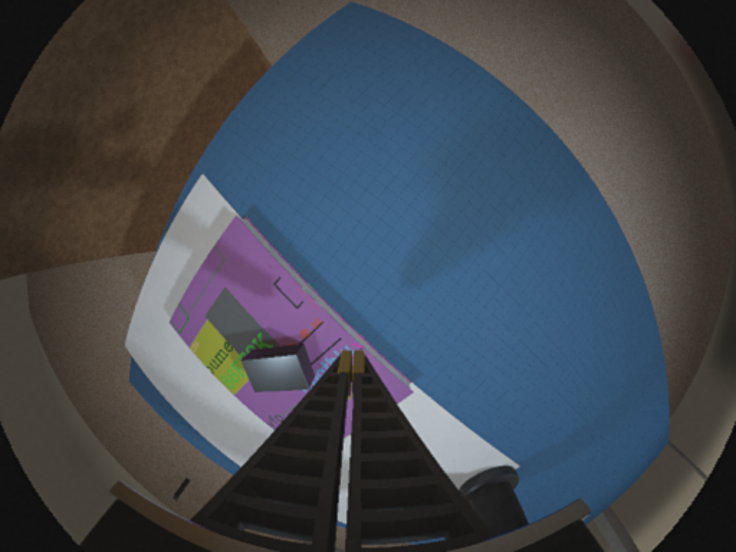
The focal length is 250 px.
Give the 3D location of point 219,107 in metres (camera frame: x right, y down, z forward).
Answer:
(-0.369, -0.419, 0.430)

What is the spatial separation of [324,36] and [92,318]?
223.1 centimetres

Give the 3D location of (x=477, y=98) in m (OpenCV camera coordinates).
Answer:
(0.098, -0.158, 0.164)

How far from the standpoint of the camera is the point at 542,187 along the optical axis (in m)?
0.17

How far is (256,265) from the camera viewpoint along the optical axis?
0.18 m

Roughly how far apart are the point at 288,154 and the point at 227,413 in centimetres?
28.6

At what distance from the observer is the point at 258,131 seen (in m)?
0.18

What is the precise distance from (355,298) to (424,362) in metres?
0.08

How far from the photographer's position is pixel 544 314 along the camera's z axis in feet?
0.63

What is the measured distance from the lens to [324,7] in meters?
0.64

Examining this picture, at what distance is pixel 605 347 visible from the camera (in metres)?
0.20

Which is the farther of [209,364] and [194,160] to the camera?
[194,160]

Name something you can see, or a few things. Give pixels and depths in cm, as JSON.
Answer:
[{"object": "book", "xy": [262, 316], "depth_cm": 18.5}, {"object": "block", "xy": [279, 368], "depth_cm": 16.9}]

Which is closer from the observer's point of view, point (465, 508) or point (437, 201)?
point (465, 508)

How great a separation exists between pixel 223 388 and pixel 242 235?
6.89 inches

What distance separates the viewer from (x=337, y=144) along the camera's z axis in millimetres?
177

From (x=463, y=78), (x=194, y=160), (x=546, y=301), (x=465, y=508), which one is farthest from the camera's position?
(x=194, y=160)

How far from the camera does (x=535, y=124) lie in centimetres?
16.3
